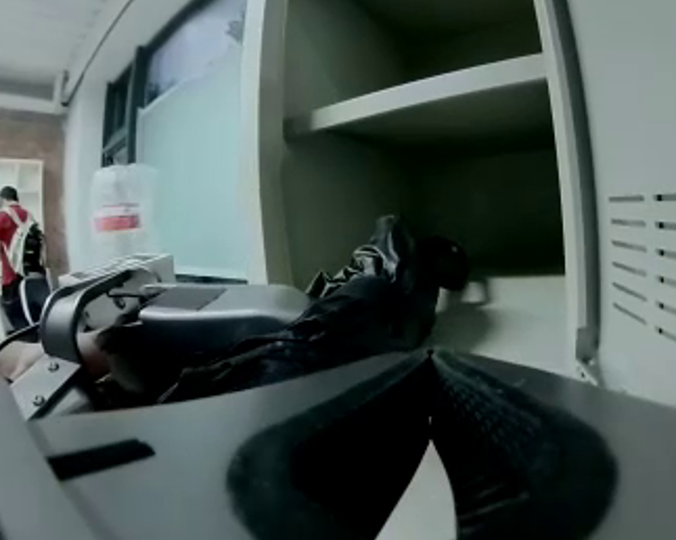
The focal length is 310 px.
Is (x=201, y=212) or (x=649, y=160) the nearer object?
(x=649, y=160)

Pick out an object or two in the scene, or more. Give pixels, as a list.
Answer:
- umbrella (365, 279)
- distant person (15, 245)

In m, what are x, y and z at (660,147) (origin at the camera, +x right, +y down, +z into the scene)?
(0.107, -0.036, 0.065)

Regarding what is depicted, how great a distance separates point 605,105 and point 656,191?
5.5 cm

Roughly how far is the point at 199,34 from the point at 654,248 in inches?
95.32

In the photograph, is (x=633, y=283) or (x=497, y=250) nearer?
(x=633, y=283)

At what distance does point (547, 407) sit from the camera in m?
0.063

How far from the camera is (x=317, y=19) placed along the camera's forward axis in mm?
291

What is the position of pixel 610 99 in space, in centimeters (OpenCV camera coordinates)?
(11.8, -7.2, 9.1)

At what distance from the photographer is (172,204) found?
6.682ft

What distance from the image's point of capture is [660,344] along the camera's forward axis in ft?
0.271

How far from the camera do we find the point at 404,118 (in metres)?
0.264

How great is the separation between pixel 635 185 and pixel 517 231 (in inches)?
17.46

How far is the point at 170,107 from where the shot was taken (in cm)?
196.7

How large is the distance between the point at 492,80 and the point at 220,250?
1.714 meters

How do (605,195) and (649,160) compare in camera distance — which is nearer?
(649,160)

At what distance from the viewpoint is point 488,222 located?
0.515m

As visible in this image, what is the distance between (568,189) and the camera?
0.425 feet
